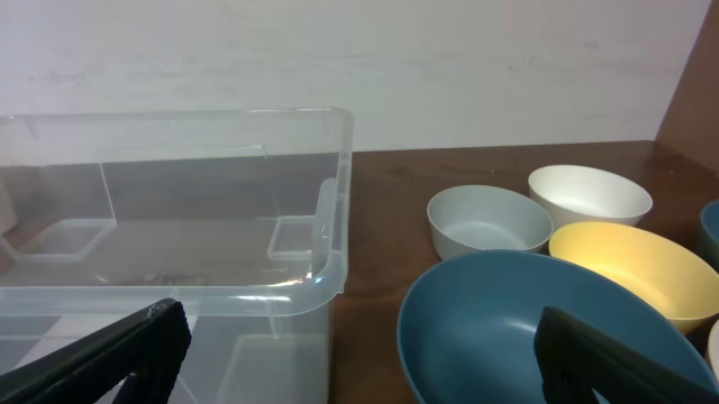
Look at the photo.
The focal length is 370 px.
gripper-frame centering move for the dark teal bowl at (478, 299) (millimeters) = right 95 and down 119
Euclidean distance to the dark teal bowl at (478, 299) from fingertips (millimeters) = 220
